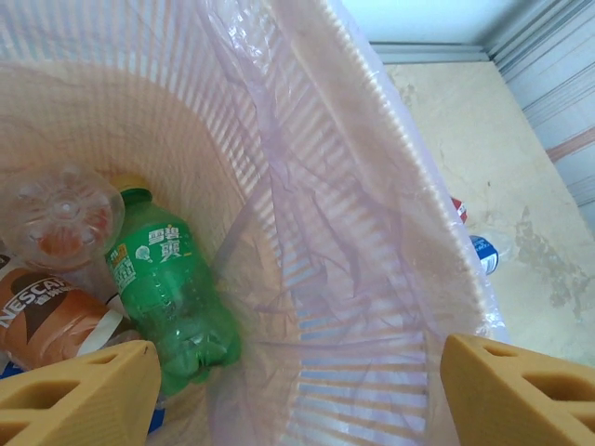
A string stretched from pixel x=260, y=261 to pixel x=292, y=234 would measure 1.5 inches.
Weighing pixel x=177, y=360 against pixel x=260, y=261 for camera distance, the nearer is pixel x=260, y=261.
Out of pixel x=292, y=234 and pixel x=143, y=318, the one further from the camera is pixel x=143, y=318.
Along the camera's viewing axis, pixel x=352, y=423 is 5.2 inches out.
Measured in 3D, the distance from pixel x=440, y=23 to pixel x=143, y=318 is 30.2 inches.
Depth comparison of pixel x=245, y=242 and pixel x=440, y=23: the farther is pixel x=440, y=23.
As the crow flies, pixel x=177, y=360 to pixel x=352, y=423 is 5.0 inches.
